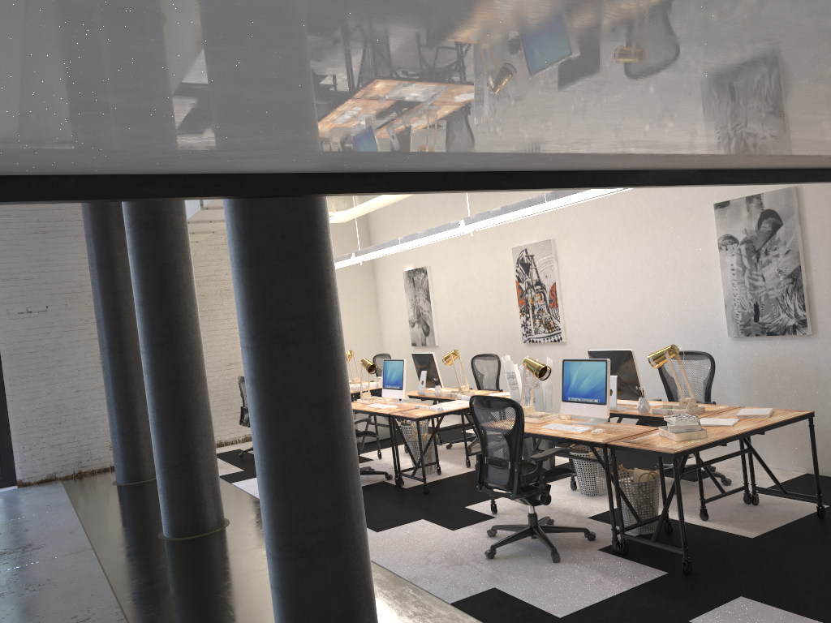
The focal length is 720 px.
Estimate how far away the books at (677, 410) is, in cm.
532.8
